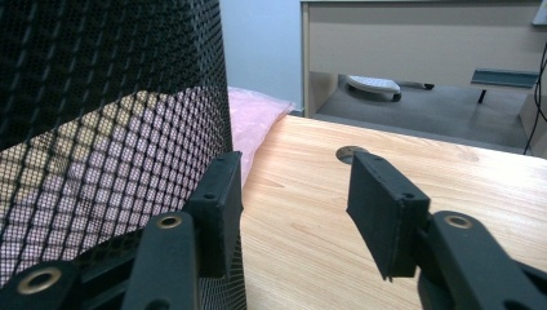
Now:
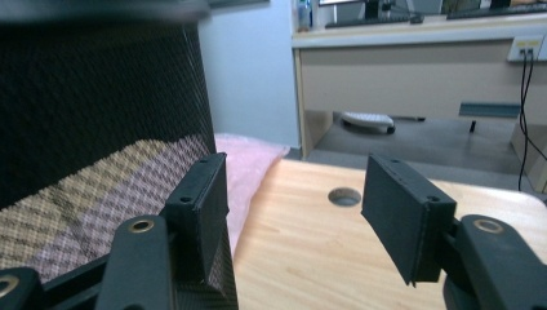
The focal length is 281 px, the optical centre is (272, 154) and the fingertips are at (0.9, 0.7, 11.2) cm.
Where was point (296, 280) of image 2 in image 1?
[301, 236]
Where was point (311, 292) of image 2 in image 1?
[317, 248]
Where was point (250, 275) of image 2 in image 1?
[253, 229]
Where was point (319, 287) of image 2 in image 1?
[325, 243]
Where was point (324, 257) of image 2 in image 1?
[330, 214]
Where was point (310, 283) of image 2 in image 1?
[315, 239]
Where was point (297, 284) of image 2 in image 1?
[302, 240]
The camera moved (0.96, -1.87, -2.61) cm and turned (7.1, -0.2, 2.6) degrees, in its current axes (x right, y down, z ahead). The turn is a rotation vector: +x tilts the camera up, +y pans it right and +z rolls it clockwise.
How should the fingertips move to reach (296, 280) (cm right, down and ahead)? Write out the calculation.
In image 1: (301, 236)
Lens distortion: small
Corrected for the turn = (301, 236) rotated by (-7.1, 0.2, -2.6) degrees = (308, 274)
Shift in x = 308 - 296 = 12 px
Pixels from centre = 308 - 272 = 36 px
Depth = (focal length × move right - pixels from centre × move ahead) / shift = (281 × 0.96 - 36 × (-2.61)) / 12 = (269.76 - (-93.96)) / 12 = 363.72 / 12 = 30.3 cm
Right of the camera = (x - centre x) × depth / focal length = (296 - 272) × 30.3 / 281 = 2.6 cm
Down from the camera = (y - centre y) × depth / focal length = (280 - 154) × 30.3 / 281 = 13.6 cm
Offset = (right, down, depth) - fingertips = (2.6, 13.6, 30.3) - (0.9, 0.7, 11.2) = (1.7, 12.9, 19.1) cm
Would closing now pinch that exact spot? no
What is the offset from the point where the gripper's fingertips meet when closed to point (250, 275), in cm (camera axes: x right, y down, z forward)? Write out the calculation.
In image 1: (253, 229)
Lens distortion: small
Corrected for the turn = (253, 229) rotated by (-7.1, 0.2, -2.6) degrees = (258, 269)
Shift in x = 258 - 250 = 8 px, too small to triangulate
Estimated depth ≈ 32.3 cm
Right of the camera = (x - centre x) × depth / focal length = (250 - 272) × 32.3 / 281 = -2.5 cm
Down from the camera = (y - centre y) × depth / focal length = (275 - 154) × 32.3 / 281 = 13.9 cm
Offset = (right, down, depth) - fingertips = (-2.5, 13.9, 32.3) - (0.9, 0.7, 11.2) = (-3.4, 13.2, 21.1) cm
Would closing now pinch that exact spot? no
